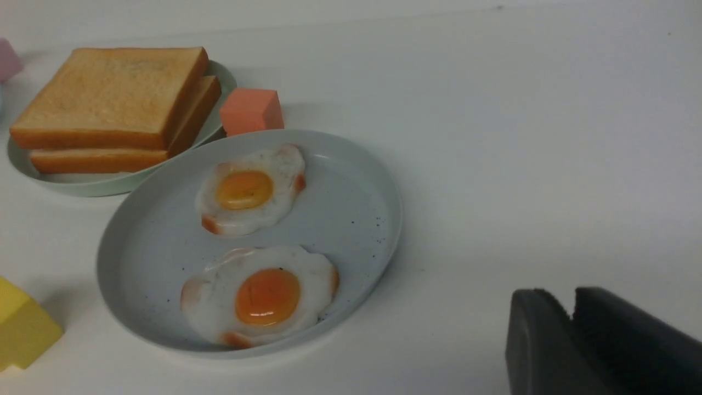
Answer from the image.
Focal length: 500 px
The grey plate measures 7 in across.
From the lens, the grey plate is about 13 in away.
